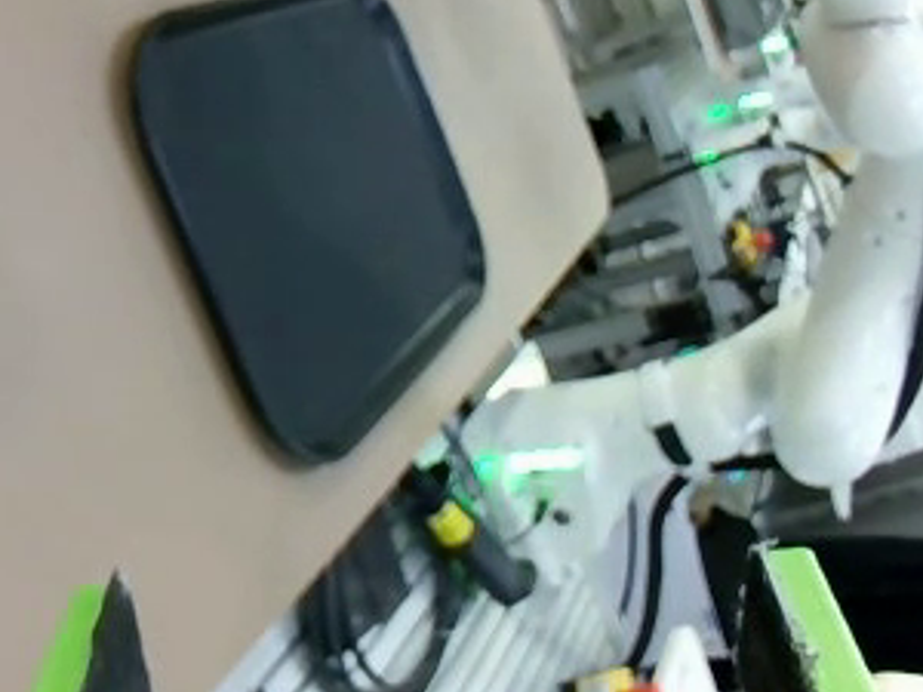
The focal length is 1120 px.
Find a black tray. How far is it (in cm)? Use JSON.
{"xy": [290, 136], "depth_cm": 68.9}
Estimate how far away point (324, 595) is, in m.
0.804
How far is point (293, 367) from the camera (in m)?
0.621
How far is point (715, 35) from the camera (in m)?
2.210
